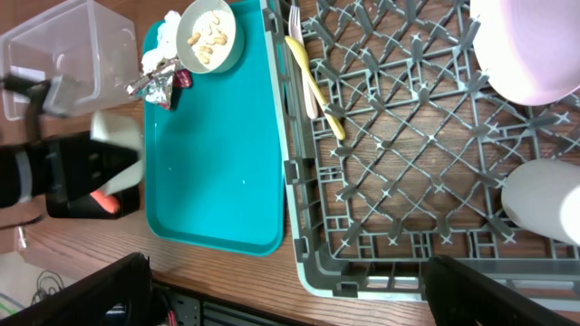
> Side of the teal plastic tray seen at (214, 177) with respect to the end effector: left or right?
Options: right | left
left
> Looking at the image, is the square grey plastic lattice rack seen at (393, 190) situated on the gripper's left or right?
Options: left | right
right
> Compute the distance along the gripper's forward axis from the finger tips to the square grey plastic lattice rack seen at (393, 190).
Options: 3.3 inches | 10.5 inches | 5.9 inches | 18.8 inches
10.5 inches
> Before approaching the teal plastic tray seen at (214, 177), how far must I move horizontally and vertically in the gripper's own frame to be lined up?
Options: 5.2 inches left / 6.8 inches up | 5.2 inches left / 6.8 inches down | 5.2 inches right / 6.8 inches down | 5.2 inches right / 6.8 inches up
5.2 inches left / 6.8 inches down
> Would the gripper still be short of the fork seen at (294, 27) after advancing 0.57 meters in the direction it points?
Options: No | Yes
No
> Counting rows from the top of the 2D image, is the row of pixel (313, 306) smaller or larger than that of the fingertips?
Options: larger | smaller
larger
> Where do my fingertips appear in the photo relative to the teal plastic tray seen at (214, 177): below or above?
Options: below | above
below
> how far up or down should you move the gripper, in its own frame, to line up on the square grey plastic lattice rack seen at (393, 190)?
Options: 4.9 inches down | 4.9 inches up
4.9 inches down
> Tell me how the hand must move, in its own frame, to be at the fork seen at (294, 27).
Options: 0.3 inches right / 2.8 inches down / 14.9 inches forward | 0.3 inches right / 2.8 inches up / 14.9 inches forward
0.3 inches right / 2.8 inches up / 14.9 inches forward
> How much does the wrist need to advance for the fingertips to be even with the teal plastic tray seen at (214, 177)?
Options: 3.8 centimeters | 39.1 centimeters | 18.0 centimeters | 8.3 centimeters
39.1 centimeters
